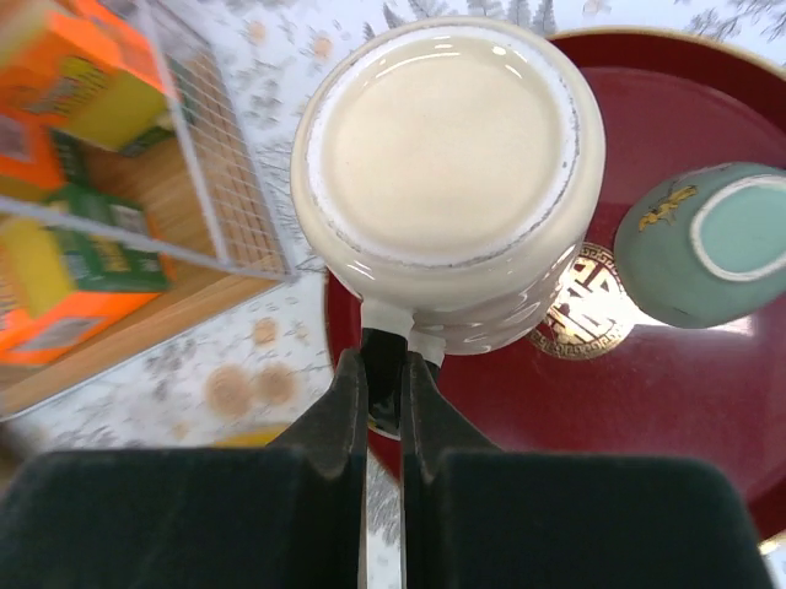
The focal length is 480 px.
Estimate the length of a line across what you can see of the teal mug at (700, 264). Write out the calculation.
Physical size ~ 7.9 cm
Endpoints: (700, 169), (700, 327)
Size in the image = 327 - 169 = 158 px
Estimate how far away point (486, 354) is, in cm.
29.9
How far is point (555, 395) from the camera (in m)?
0.287
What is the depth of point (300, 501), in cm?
4.0
